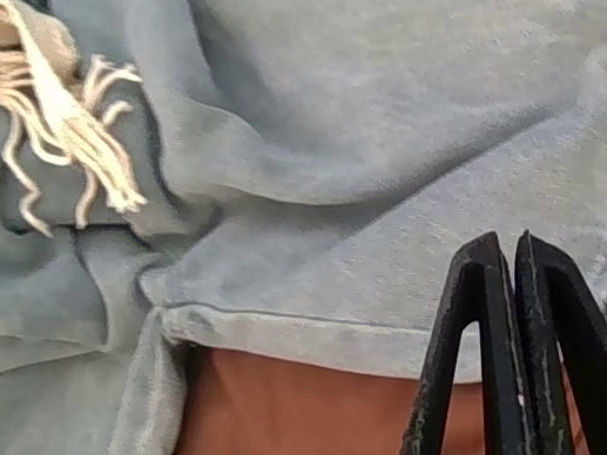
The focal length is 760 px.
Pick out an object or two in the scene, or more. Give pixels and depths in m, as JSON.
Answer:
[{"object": "shorts", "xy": [422, 100], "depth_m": 0.331}]

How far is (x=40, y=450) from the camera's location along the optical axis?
1.449ft

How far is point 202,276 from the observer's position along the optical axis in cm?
37.3

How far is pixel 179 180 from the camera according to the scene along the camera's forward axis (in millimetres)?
377

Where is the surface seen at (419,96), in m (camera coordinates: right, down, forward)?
(0.052, -0.057, 0.331)

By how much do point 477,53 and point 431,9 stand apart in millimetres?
36

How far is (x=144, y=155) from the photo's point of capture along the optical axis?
0.386 metres

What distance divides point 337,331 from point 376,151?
8.3 cm

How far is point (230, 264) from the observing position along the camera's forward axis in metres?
0.366

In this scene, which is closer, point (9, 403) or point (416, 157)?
point (416, 157)

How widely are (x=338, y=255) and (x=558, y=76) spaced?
0.387 ft

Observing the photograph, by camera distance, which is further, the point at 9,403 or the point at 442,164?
the point at 9,403

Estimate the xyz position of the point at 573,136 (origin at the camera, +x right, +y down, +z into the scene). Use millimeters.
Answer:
(103, -35, 278)

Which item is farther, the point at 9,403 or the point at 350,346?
the point at 9,403

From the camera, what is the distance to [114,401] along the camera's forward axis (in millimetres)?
405

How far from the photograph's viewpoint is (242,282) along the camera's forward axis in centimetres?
35.9

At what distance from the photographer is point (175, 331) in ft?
1.213

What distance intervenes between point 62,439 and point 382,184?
233 mm
